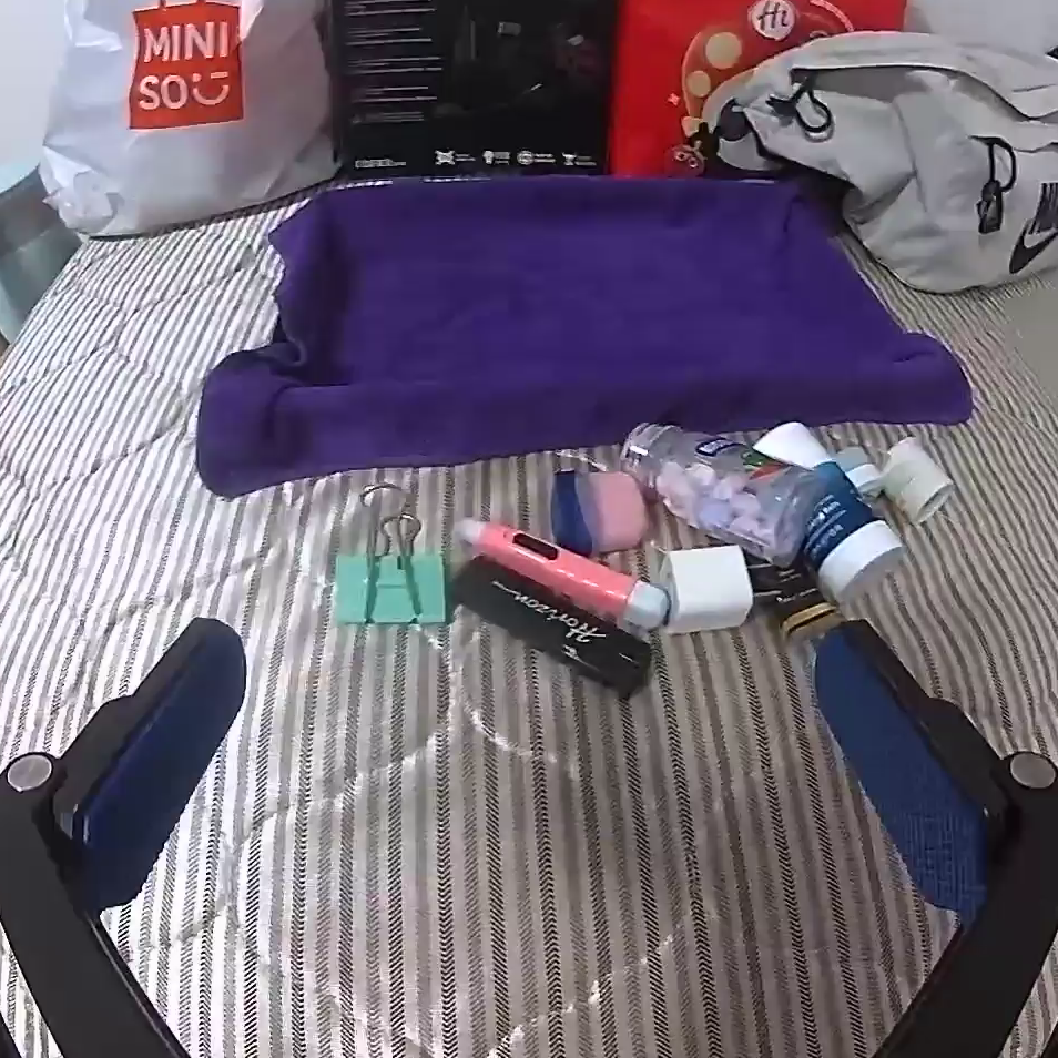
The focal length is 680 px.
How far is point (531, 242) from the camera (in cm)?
43.7
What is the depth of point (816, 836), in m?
0.188
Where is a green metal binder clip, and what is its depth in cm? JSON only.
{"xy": [398, 582], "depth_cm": 24.7}
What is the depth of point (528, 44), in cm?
44.2
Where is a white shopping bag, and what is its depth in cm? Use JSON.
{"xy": [189, 102], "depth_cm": 38.1}
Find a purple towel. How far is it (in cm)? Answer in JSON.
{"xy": [454, 323], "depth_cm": 37.4}
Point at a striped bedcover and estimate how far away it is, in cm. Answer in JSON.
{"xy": [460, 873], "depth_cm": 18.2}
